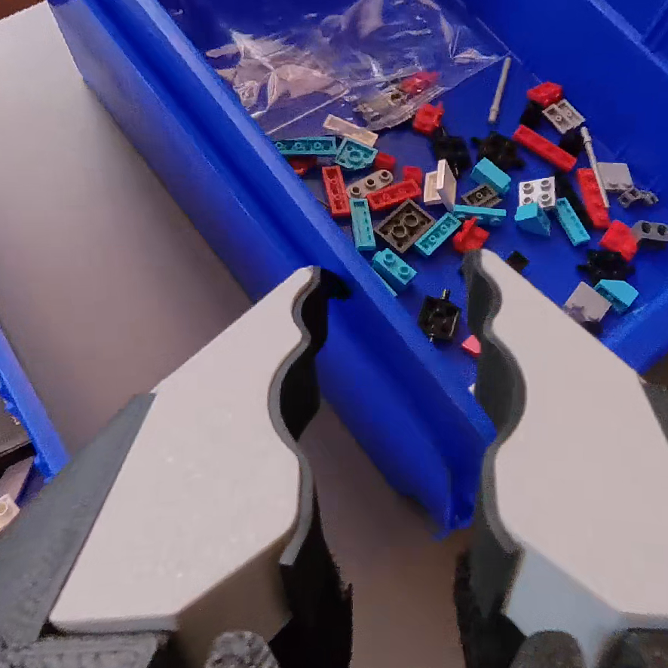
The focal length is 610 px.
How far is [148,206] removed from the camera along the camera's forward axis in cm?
28.9

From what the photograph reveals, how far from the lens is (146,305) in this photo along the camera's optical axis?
0.268 meters

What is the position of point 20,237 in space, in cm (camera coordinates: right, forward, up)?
(-13.2, 27.7, 4.2)

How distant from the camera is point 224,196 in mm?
181

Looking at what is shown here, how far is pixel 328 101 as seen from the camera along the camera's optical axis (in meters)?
0.297

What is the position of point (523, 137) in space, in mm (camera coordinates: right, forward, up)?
(97, 294, 99)

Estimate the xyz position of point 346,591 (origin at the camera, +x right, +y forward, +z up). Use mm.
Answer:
(6, 225, -94)

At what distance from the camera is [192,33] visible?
303 mm

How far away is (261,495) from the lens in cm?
7.8

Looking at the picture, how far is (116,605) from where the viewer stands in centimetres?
6.7

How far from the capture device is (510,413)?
0.093 meters

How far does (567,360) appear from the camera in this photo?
96 millimetres
